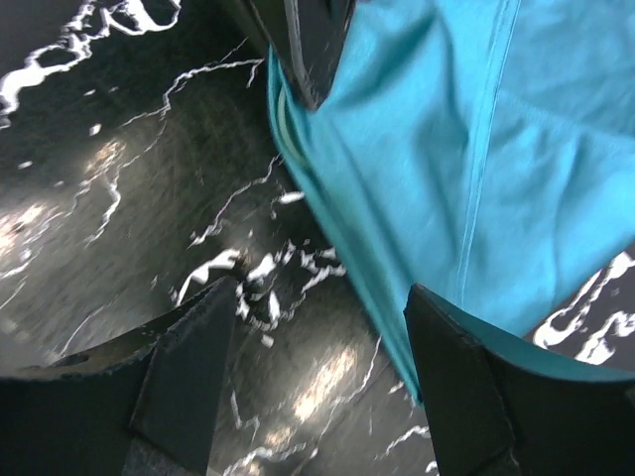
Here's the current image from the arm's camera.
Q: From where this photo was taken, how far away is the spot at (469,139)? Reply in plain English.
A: The spot at (469,139) has a depth from the camera of 21.8 cm.
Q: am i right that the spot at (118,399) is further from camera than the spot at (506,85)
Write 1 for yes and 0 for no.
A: 0
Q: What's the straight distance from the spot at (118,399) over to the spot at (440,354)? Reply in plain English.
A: The distance from the spot at (118,399) to the spot at (440,354) is 7.9 cm.
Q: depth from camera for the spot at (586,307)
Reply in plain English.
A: The distance from the camera to the spot at (586,307) is 25.5 cm.
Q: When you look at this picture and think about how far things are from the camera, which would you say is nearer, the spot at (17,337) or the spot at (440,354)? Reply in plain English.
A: Measured from the camera, the closer of the spot at (17,337) and the spot at (440,354) is the spot at (440,354).
